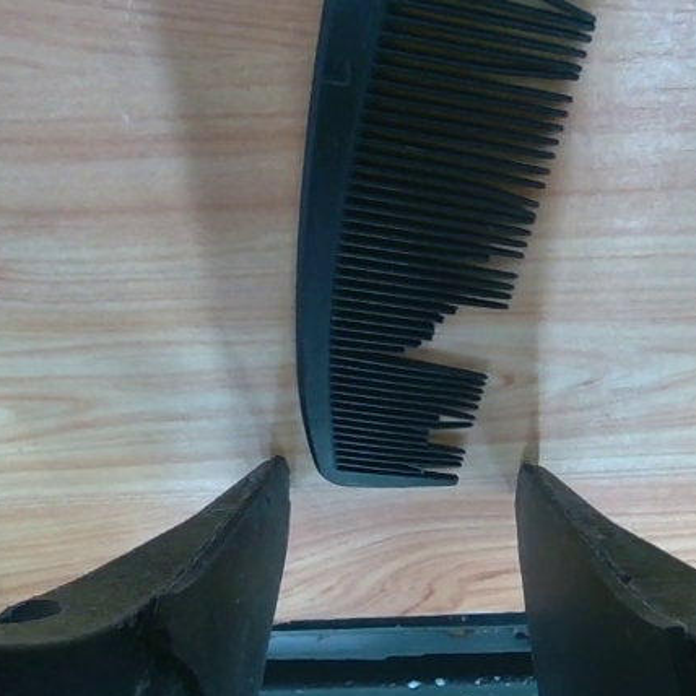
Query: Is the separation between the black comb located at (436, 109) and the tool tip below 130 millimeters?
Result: Yep
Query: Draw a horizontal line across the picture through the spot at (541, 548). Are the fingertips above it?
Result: Yep
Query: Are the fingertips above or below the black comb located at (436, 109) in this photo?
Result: Below
